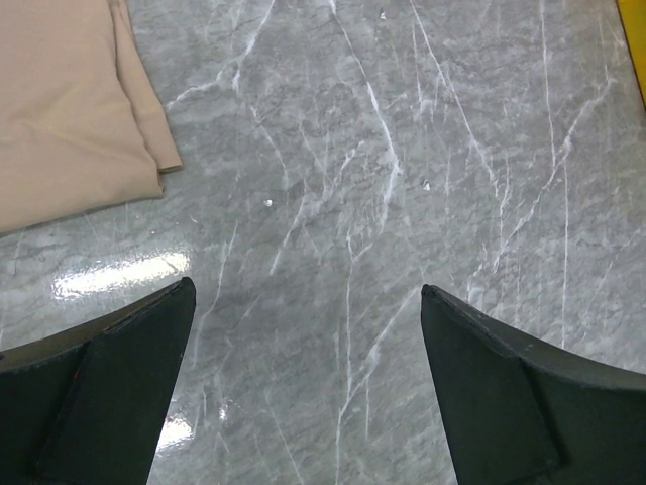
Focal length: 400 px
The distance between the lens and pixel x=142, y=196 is 32 centimetres.
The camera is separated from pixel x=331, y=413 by 37 centimetres.
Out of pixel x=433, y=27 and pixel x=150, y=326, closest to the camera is pixel x=150, y=326.
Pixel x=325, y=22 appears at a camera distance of 41 centimetres.
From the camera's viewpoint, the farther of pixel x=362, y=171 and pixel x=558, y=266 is pixel x=558, y=266.
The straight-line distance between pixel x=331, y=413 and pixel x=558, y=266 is 33 centimetres.
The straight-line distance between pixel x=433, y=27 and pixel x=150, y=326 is 48 centimetres.
